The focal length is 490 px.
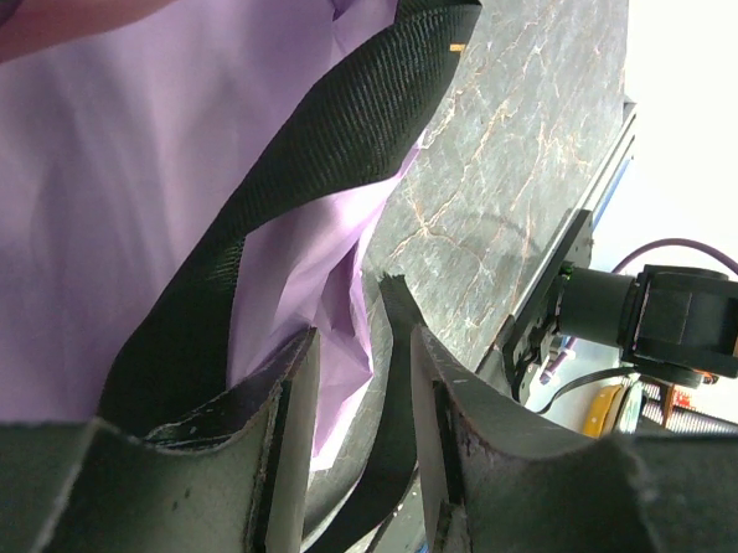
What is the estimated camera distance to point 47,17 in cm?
9.5

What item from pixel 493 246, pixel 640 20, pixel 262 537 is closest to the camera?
pixel 262 537

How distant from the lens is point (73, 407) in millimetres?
120

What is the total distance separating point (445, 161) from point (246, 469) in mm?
219

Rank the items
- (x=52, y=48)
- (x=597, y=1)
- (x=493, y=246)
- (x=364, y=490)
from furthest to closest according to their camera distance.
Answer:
(x=597, y=1), (x=493, y=246), (x=364, y=490), (x=52, y=48)

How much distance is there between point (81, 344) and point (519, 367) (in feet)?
1.11

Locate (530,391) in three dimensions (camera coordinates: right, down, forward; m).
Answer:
(0.147, 0.105, 0.441)

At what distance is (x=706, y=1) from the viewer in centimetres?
48.9

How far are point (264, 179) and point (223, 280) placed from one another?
2.8cm

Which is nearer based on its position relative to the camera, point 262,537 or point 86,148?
point 262,537

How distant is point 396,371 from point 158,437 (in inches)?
7.30

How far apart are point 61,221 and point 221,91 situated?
0.05 meters

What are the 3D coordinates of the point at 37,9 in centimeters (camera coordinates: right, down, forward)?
(-6.4, -5.2, 9.4)

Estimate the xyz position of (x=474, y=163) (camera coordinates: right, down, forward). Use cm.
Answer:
(6.1, -6.6, 28.2)

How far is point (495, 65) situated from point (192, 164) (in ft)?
0.69

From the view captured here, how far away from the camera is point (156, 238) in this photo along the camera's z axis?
5.06 inches

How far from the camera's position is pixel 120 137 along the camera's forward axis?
4.53 inches

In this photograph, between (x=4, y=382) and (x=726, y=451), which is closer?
(x=726, y=451)

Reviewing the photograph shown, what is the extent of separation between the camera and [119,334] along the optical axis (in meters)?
0.13

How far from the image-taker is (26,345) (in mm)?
113

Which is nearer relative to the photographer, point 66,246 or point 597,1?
point 66,246

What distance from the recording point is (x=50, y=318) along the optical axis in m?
0.12

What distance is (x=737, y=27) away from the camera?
1.607 feet
